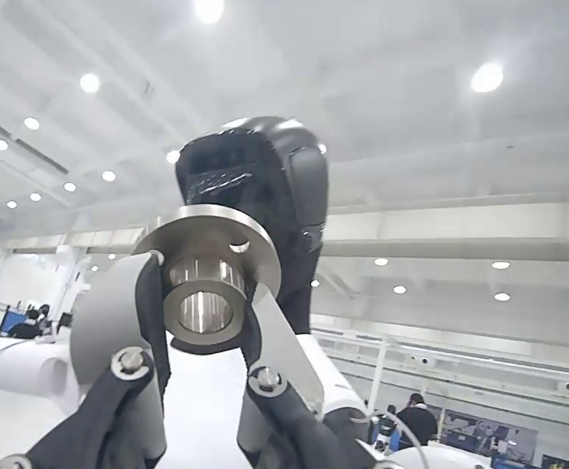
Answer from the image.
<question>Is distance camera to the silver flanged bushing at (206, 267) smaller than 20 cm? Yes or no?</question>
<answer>Yes</answer>
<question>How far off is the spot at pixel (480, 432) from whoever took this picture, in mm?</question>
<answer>Looks like 7726 mm.</answer>
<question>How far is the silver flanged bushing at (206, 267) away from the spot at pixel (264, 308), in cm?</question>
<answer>That's roughly 2.5 cm.</answer>
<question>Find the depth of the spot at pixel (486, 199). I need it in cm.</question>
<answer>The spot at pixel (486, 199) sits about 674.8 cm away.</answer>
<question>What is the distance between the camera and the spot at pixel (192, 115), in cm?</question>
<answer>Roughly 627.5 cm.</answer>
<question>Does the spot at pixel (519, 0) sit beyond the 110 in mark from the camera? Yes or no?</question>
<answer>Yes</answer>
